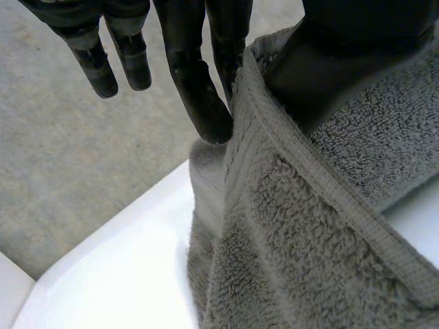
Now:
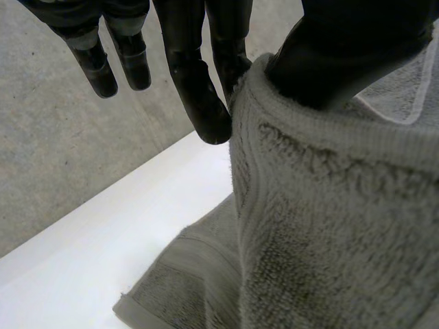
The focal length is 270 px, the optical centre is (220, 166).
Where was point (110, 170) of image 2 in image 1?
[177, 151]
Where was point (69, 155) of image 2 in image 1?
[140, 138]
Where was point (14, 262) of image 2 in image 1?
[101, 235]
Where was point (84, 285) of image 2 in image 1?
[154, 247]
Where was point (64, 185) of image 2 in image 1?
[137, 167]
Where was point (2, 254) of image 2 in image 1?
[92, 230]
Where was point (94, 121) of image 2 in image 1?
[159, 104]
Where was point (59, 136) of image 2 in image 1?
[130, 121]
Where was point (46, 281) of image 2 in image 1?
[124, 247]
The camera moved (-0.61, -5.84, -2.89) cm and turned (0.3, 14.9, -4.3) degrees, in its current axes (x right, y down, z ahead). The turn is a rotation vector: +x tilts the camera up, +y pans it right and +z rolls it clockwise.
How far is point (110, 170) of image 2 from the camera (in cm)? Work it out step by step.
In image 1: (177, 151)
Lens distortion: small
Without the rotation = (177, 151) rotated by (-0.3, -14.9, 4.3) degrees = (102, 145)
Disparity in y = 145 - 170 = -25 px
Pixels from centre = 145 - 166 = -21 px
Depth = (focal length · move down - pixels from centre · move ahead) / disparity = (270 · (-5.84) - (-21) · (-2.89)) / (-25) = (-1576.8 - 60.69) / (-25) = -1637.49 / (-25) = 65.5 cm
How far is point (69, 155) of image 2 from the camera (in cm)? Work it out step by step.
In image 1: (140, 138)
Lens distortion: small
Without the rotation = (140, 138) rotated by (-0.3, -14.9, 4.3) degrees = (58, 127)
Disparity in y = 127 - 155 = -28 px
Pixels from centre = 127 - 166 = -39 px
Depth = (focal length · move down - pixels from centre · move ahead) / disparity = (270 · (-5.84) - (-39) · (-2.89)) / (-28) = (-1576.8 - 112.71) / (-28) = -1689.51 / (-28) = 60.3 cm
